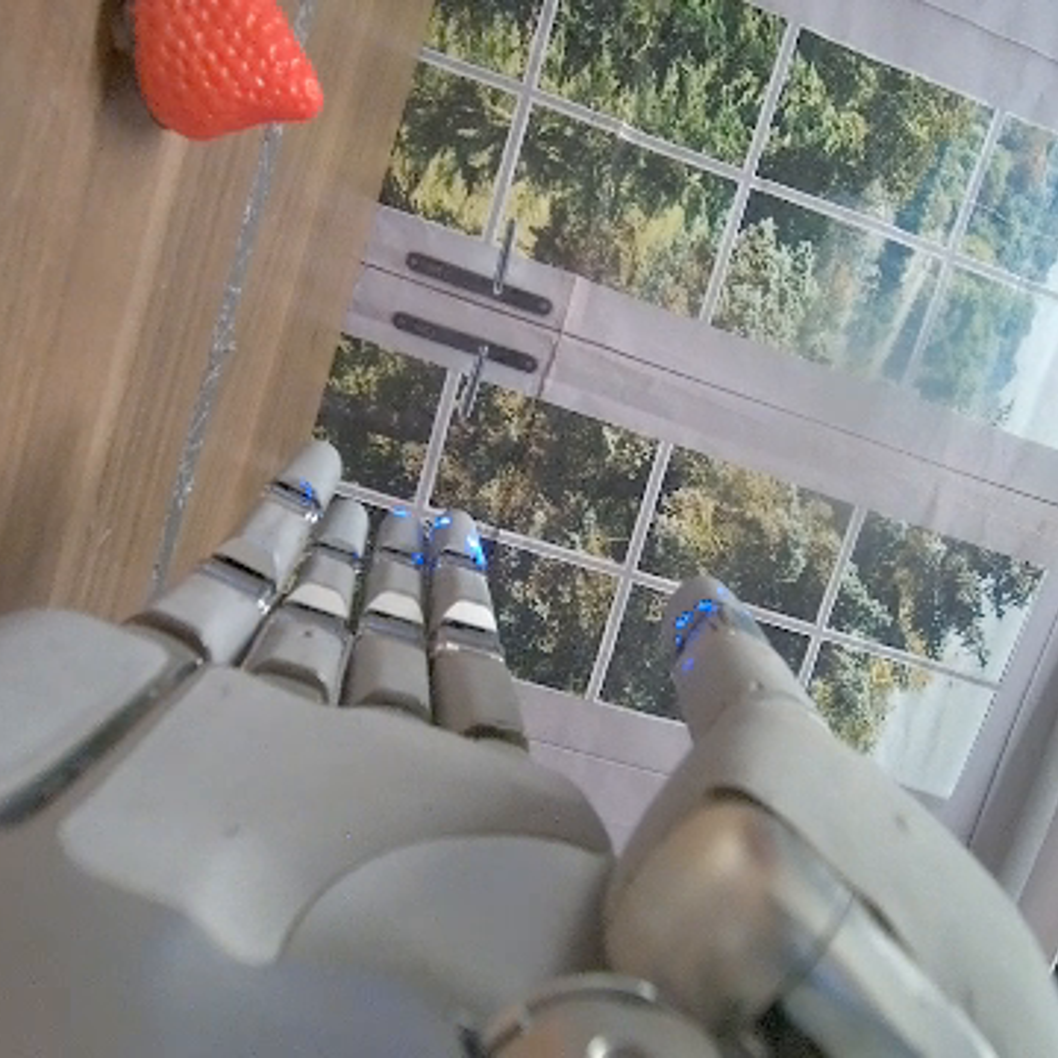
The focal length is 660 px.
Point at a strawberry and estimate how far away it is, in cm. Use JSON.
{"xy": [221, 69], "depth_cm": 16.5}
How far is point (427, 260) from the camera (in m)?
0.54
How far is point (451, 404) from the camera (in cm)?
56.1
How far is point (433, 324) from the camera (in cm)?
55.0
